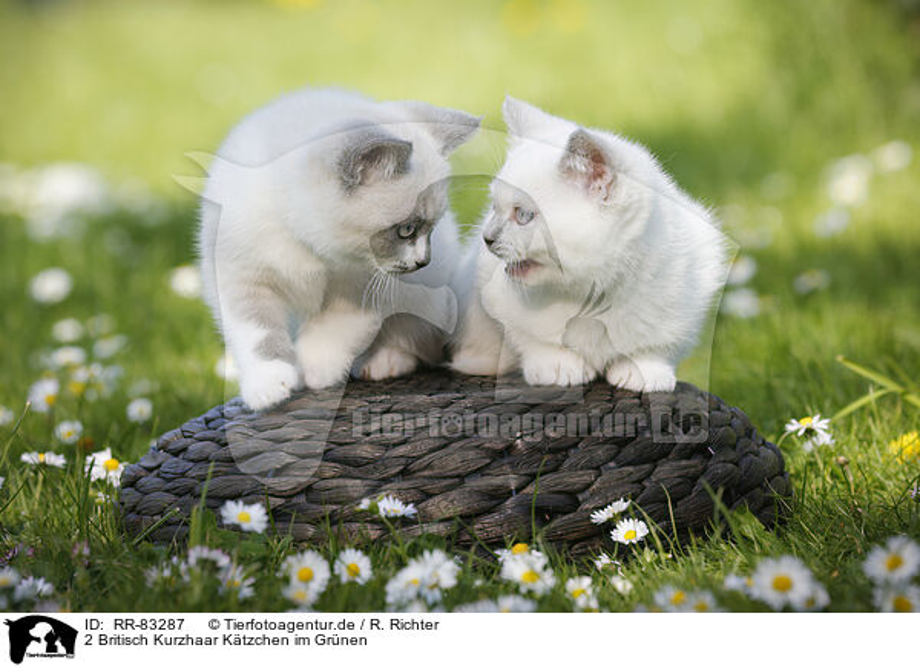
**Question:** What's the distance from my viewpoint to the wicker basket? (Unit: inches) Leave out the unit.
**Answer:** 28

**Question:** Which is further into the scene, the kitten at [328, 239] or the daisy flower at [782, 582]?
**Answer:** kitten

**Question:** what's the real distance the daisy flower at [782, 582] to the kitten at [328, 239]
(Unit: inches) Leave out the unit.
**Answer:** 12

